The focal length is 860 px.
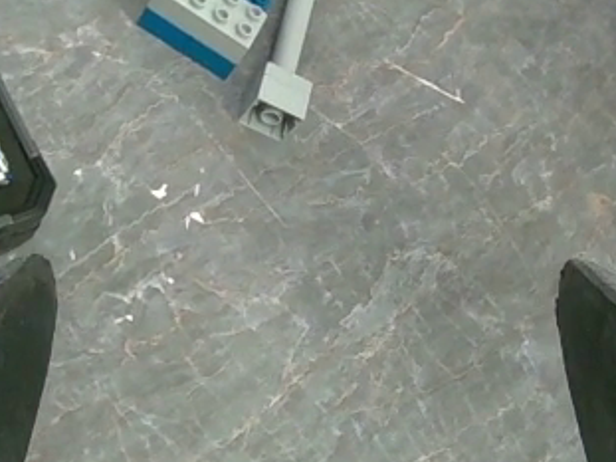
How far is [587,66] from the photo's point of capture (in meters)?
0.716

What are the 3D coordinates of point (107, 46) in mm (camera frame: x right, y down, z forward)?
(-118, -109, 501)

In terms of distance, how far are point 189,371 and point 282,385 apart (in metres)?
0.054

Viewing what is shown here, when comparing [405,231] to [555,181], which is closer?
[405,231]

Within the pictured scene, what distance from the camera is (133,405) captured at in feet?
1.419

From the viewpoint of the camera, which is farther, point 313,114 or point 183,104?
point 313,114

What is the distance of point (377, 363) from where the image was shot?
508 millimetres

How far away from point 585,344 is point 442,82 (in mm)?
509

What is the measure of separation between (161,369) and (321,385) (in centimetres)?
9.3

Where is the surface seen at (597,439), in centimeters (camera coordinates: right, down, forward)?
(4.3, 3.1, 12.9)

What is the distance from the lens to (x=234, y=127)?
0.523 metres

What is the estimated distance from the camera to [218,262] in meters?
0.483

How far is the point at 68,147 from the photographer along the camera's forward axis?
0.466m

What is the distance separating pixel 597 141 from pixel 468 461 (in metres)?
0.303

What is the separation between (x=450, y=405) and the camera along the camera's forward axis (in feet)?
1.708

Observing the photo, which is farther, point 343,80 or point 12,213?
point 343,80

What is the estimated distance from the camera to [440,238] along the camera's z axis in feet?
1.859

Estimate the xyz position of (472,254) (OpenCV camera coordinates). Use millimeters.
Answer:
(110, 15, 574)

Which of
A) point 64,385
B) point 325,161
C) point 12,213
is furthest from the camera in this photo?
point 325,161

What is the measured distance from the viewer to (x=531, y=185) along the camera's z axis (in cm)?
62.7

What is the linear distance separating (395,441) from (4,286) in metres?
0.394

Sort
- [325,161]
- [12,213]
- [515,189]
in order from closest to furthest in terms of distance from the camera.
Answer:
[12,213] → [325,161] → [515,189]

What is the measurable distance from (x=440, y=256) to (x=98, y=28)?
25.8cm
